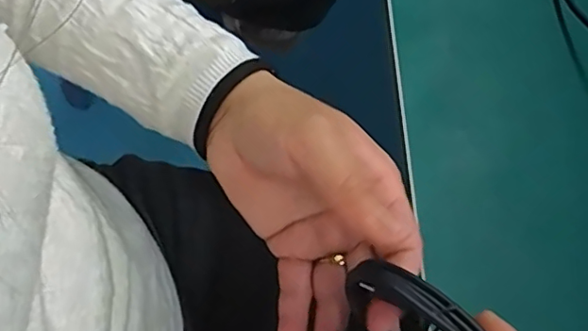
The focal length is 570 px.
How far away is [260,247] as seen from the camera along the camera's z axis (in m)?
0.456

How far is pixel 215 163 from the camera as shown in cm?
28.2

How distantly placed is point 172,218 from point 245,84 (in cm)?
22.2

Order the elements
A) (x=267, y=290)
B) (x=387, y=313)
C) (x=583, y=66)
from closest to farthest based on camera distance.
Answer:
(x=387, y=313) < (x=583, y=66) < (x=267, y=290)

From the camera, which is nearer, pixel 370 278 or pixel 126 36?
pixel 370 278

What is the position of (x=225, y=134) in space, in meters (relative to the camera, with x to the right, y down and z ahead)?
(-0.032, -0.014, 0.269)

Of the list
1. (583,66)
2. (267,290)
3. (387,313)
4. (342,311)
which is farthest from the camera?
(267,290)

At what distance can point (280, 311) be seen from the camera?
0.272 meters

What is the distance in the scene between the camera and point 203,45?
28.1cm

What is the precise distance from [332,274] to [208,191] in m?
0.217

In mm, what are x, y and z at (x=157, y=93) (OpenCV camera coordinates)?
(-67, -35, 288)

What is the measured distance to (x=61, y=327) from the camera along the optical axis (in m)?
0.252

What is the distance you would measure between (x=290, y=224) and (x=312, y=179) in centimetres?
5.6

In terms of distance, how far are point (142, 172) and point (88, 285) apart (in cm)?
22.2

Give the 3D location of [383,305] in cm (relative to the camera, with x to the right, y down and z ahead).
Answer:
(3.7, 5.8, 23.1)

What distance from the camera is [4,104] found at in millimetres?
187

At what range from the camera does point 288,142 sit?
0.235 meters

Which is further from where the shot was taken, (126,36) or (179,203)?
(179,203)

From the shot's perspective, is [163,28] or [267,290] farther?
[267,290]

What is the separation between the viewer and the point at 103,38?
0.962 feet

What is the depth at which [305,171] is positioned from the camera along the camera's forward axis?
0.764 ft

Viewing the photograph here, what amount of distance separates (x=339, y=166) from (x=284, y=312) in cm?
8.7

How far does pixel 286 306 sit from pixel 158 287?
127mm
